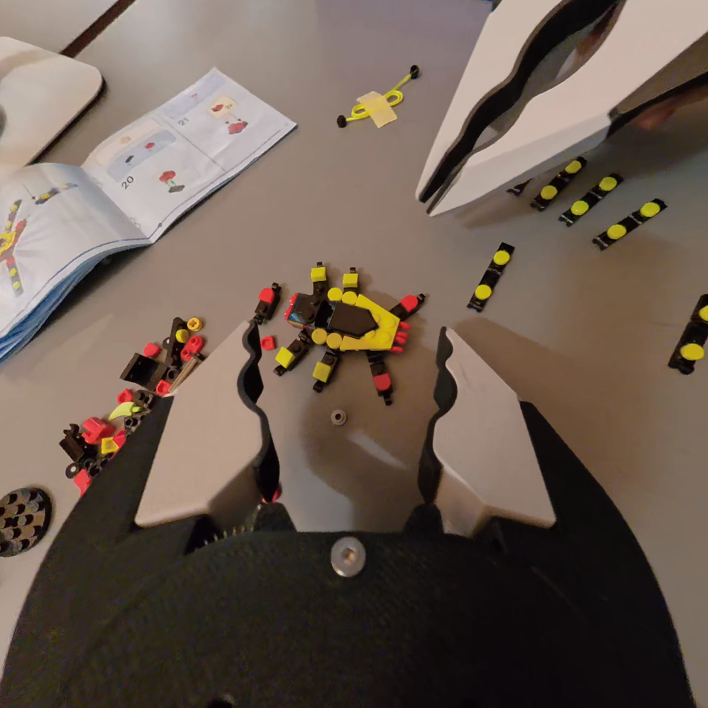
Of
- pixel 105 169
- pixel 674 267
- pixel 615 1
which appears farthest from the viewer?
pixel 105 169

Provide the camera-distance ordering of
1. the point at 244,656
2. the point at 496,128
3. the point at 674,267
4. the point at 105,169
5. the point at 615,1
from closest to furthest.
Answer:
1. the point at 244,656
2. the point at 615,1
3. the point at 496,128
4. the point at 674,267
5. the point at 105,169

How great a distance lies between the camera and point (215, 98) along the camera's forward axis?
23.4 cm

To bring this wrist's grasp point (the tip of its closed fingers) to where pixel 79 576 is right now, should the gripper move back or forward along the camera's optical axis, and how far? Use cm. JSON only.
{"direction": "back", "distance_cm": 10.2}

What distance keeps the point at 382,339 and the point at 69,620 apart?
12.5 centimetres

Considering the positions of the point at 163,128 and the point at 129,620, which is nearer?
the point at 129,620

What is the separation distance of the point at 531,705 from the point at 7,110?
1.478ft

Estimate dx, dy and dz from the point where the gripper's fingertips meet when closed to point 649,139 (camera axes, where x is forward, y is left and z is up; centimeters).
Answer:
(3.4, -18.6, 12.0)

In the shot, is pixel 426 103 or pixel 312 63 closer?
pixel 426 103

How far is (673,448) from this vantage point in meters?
0.14

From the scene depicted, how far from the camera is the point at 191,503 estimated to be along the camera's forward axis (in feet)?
0.20

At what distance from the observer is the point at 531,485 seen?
0.215ft

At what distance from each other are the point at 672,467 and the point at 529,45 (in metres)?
0.18

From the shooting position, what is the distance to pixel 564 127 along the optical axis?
102 mm

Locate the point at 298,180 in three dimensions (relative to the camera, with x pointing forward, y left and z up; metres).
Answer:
(0.205, 0.038, 0.119)

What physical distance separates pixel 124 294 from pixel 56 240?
49 millimetres

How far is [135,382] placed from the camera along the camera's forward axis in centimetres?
16.8

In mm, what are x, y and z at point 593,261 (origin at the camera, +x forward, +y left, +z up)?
(168, -136, 52)

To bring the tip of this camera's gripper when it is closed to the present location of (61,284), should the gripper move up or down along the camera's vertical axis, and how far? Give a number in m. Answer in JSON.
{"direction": "up", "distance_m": 0.027}

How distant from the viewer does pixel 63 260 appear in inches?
7.06

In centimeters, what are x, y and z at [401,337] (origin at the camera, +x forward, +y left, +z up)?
(15.2, -2.4, 0.8)

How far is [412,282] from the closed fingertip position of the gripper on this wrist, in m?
0.05

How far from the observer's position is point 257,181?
20.8 centimetres

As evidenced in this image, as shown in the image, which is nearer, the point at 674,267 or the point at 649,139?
the point at 674,267

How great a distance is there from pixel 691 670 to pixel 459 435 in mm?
152

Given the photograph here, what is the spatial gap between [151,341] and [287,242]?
0.10 metres

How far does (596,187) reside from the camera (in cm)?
17.6
